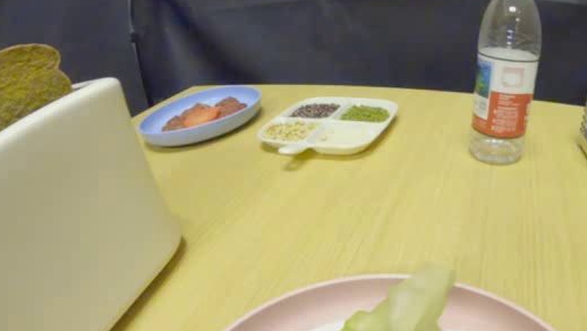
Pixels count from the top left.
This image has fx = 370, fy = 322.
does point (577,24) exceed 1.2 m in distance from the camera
nope

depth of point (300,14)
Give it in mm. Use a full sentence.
Measured from the camera, point (300,14) is 726 mm away.

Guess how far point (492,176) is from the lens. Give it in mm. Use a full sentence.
The estimated depth of point (492,176) from the camera is 322 mm.

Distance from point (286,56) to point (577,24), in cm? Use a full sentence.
Between point (577,24) and point (286,56), the distance is 60.9 cm.

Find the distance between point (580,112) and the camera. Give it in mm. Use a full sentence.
From the viewpoint of this photo, point (580,112) is 443 mm away.

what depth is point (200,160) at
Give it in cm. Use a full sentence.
In camera coordinates, point (200,160) has a depth of 45.4 cm.

